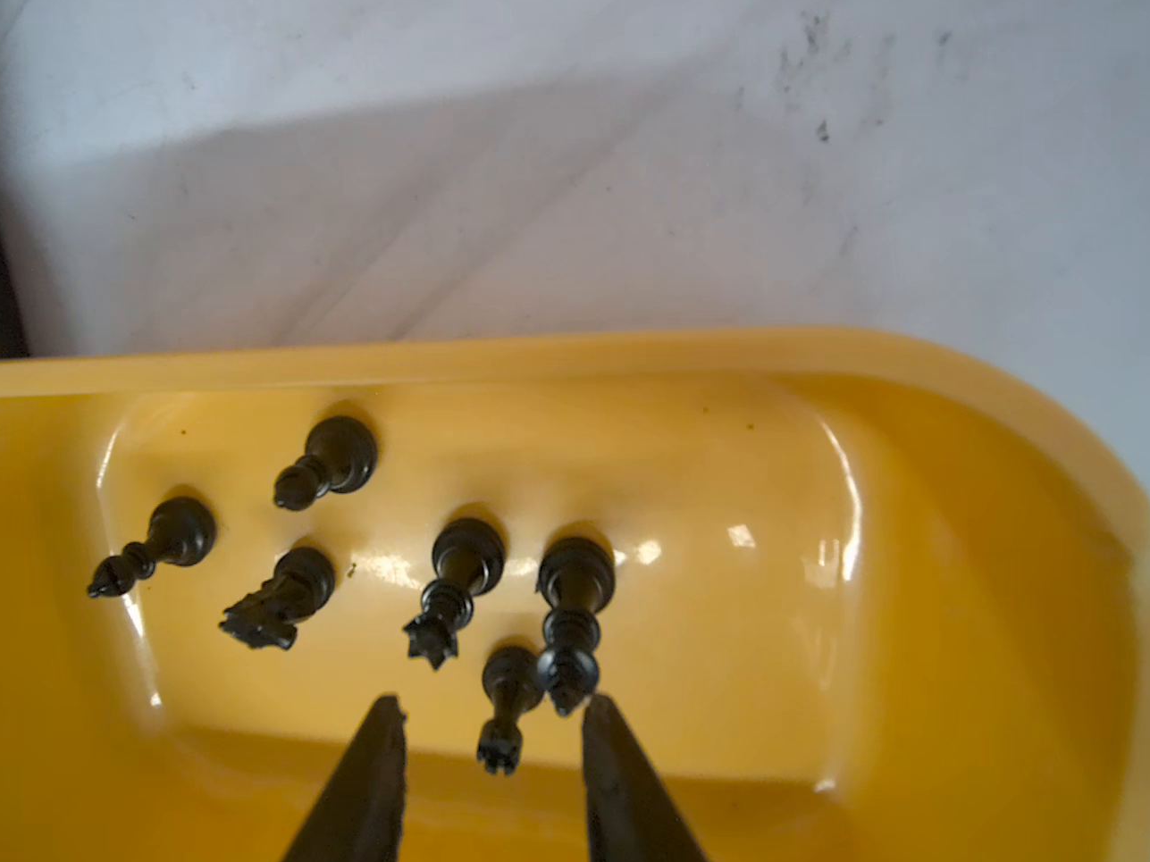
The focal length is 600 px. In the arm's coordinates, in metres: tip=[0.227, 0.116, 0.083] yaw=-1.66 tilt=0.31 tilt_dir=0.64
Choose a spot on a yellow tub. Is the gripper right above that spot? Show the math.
Yellow tub: pixel (894, 619)
Going straight down, the gripper lands at: (535, 527)
Gap right in the picture ≈ 0.085 m
Gap up in the picture ≈ -0.012 m
Picture right, in the arm's axes = (cos(yaw), sin(yaw)) = (cos(-1.66), sin(-1.66)) = (-0.089, -0.996)
Picture up, in the arm's axes = (-sin(yaw), cos(yaw)) = (0.996, -0.089)
Move = gap right × picture right + gap up × picture up = 0.085 × (-0.089, -0.996) + (-0.012) × (0.996, -0.089) = (-0.020, -0.084) m
Goal = tip + move = (0.227, 0.116) + (-0.020, -0.084) = (0.207, 0.032) m
Distance to move = √((-0.020)² + (-0.084)²) = 0.086 m
Lined up (within 0.02 m)? 0.086 ≥ 0.02, so no
